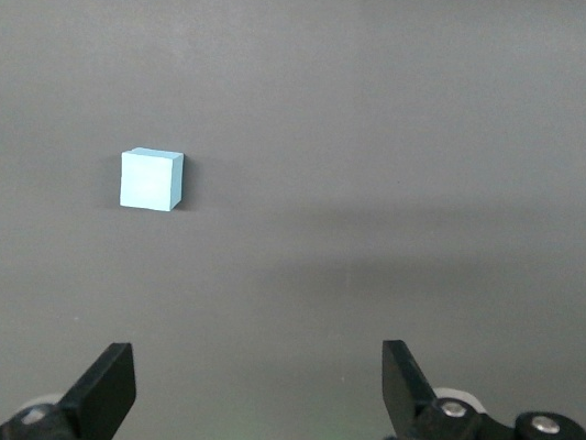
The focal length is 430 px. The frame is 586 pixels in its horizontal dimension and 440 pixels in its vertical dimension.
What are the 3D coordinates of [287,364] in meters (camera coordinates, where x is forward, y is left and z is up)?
(0.615, 0.008, -0.207)

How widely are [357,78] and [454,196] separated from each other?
197 millimetres

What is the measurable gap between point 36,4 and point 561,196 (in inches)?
27.26

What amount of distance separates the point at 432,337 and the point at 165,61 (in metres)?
0.511

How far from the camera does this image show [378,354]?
2.013 ft

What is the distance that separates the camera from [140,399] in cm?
62.6

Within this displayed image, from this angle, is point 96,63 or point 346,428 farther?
point 346,428

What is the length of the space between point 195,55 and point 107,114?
5.21 inches

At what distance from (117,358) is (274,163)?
1.377 feet

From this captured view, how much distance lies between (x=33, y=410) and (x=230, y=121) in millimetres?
452

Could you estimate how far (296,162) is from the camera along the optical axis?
540 millimetres

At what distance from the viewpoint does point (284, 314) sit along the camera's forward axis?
59.4 cm

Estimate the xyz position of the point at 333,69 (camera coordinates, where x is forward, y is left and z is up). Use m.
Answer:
(0.511, -0.049, 0.181)

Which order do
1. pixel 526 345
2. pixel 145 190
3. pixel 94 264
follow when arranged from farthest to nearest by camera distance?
pixel 526 345
pixel 94 264
pixel 145 190

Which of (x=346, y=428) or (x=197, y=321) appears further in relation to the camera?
(x=346, y=428)

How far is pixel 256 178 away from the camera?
0.544m

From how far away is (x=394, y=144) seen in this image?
0.536 m

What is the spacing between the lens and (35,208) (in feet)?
1.800

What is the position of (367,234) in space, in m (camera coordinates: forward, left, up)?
(0.566, -0.099, -0.020)

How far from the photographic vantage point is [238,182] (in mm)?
545

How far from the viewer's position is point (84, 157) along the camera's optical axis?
53.3 cm

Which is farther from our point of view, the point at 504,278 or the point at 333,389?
the point at 333,389

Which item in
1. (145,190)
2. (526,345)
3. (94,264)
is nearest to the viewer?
(145,190)
